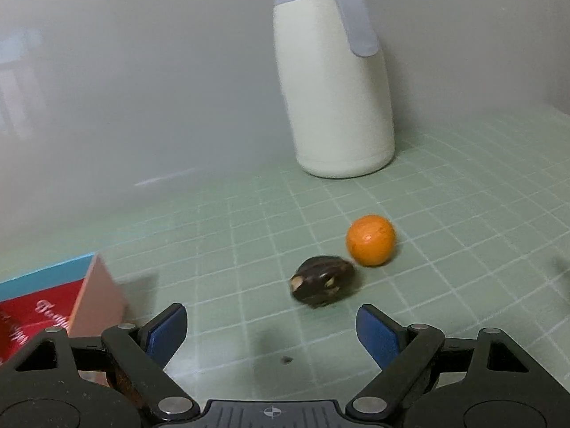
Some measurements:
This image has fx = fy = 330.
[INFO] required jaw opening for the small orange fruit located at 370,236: 3.6 cm
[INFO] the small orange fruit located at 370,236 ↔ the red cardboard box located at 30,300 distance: 31.0 cm
